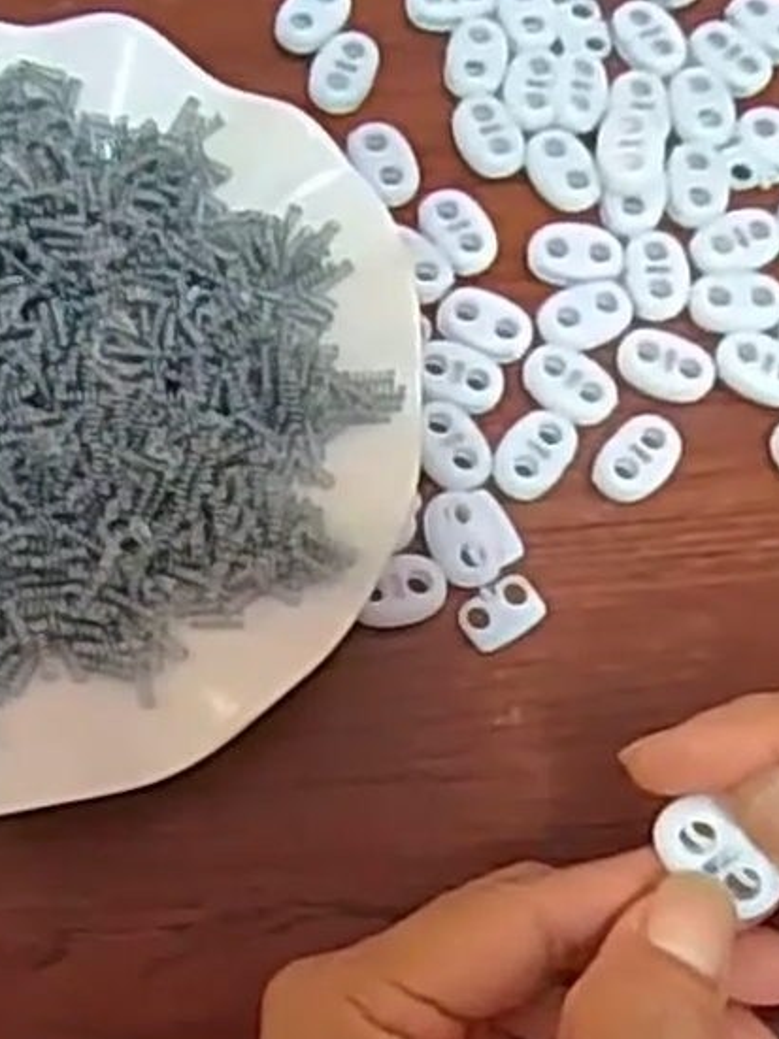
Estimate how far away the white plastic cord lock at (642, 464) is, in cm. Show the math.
Edge pixels: (671, 422), (603, 495)
Actual size ≈ 2.3 cm
Size in the image = √((671 − 603)² + (495 − 422)²) = 100 px
Focal length ≈ 1360 px
Distance = focal length × actual size ÷ size in the image = 1360 × 2.3 ÷ 100 = 31.3 cm
